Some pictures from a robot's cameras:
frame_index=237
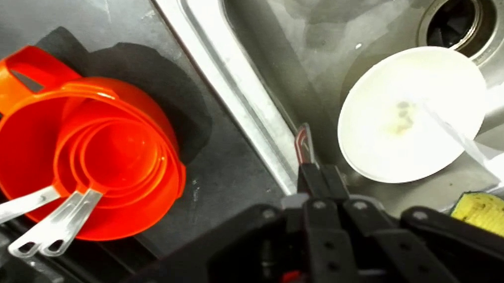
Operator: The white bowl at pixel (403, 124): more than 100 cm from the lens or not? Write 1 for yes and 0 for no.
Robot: 0
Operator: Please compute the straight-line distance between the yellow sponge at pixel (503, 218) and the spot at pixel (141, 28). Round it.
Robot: 42 cm
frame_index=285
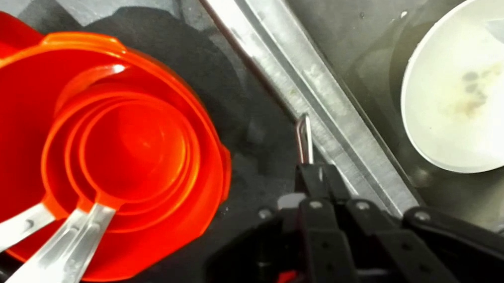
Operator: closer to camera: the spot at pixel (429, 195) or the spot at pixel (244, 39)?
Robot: the spot at pixel (244, 39)
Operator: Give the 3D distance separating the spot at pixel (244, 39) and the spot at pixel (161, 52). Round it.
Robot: 6 cm
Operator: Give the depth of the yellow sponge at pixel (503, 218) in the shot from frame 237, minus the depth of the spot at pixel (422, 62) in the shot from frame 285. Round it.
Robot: 6 cm
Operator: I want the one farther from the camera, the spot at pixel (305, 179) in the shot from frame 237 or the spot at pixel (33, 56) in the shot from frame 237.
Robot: the spot at pixel (33, 56) in the shot from frame 237
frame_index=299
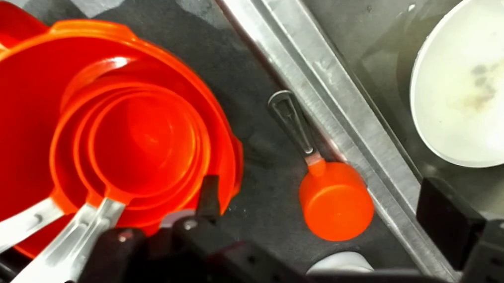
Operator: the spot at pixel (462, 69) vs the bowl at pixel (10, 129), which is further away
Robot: the spot at pixel (462, 69)
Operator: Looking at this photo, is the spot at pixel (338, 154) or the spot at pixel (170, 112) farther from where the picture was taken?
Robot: the spot at pixel (338, 154)
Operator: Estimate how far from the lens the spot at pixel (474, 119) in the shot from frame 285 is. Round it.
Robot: 39 cm
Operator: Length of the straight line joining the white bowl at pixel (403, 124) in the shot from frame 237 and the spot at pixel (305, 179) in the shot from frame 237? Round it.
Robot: 36 cm
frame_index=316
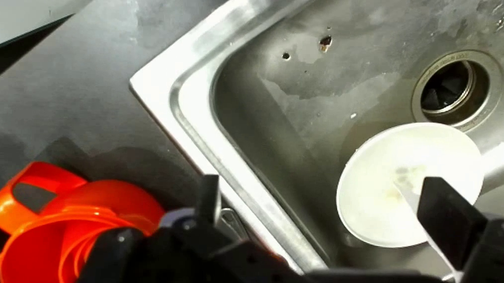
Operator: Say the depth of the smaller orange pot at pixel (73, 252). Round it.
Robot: 30 cm
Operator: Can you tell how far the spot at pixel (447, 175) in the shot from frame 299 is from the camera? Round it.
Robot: 41 cm
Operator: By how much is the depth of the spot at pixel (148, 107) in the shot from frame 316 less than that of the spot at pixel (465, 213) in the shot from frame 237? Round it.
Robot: 10 cm
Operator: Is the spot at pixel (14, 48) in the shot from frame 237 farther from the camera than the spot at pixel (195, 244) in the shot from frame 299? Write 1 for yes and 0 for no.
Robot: 1
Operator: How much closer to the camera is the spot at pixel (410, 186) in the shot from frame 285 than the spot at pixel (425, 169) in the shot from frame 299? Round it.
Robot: 11 cm
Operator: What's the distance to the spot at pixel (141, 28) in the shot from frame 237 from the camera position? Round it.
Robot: 31 cm
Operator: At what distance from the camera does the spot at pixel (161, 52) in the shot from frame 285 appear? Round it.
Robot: 25 cm
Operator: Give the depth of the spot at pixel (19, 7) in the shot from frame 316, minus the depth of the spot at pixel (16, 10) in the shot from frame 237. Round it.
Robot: 81 cm
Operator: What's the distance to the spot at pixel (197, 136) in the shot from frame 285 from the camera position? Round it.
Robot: 22 cm
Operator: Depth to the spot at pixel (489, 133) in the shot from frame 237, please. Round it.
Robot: 49 cm
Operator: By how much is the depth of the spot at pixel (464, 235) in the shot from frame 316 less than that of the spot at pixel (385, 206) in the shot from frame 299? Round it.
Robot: 18 cm
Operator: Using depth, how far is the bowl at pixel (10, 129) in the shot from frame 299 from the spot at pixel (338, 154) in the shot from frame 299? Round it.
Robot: 22 cm
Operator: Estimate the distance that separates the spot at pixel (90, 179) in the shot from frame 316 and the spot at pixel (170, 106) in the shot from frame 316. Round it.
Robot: 11 cm
